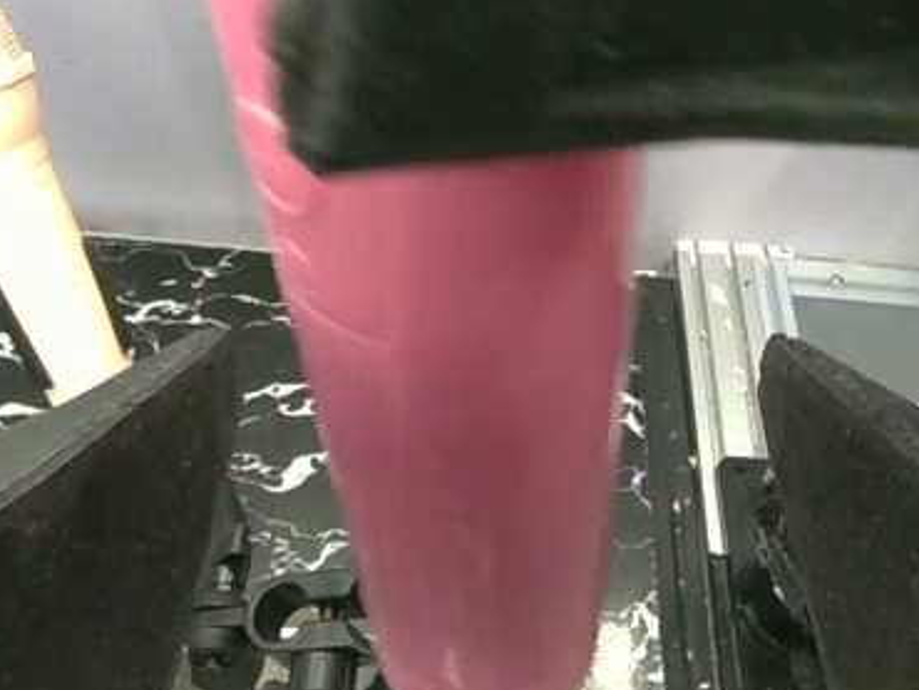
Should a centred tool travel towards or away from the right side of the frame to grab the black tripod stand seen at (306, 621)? away from
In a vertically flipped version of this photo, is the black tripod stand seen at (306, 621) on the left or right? left
